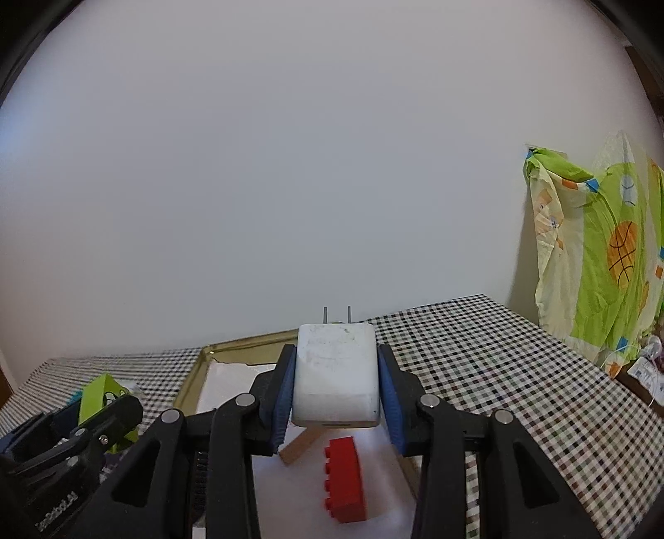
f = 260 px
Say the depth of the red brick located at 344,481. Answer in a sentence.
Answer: The red brick located at 344,481 appears at a camera distance of 13.1 cm.
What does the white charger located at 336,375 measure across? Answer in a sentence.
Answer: The span of the white charger located at 336,375 from edge to edge is 3.5 cm.
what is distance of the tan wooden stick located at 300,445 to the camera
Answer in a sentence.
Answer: The tan wooden stick located at 300,445 has a depth from the camera of 18.8 cm.
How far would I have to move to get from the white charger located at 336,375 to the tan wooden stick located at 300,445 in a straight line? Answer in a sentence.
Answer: The distance separating the white charger located at 336,375 and the tan wooden stick located at 300,445 is roughly 13.5 cm.
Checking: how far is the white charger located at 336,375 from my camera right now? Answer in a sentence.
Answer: The range from the camera to the white charger located at 336,375 is 10.3 cm.
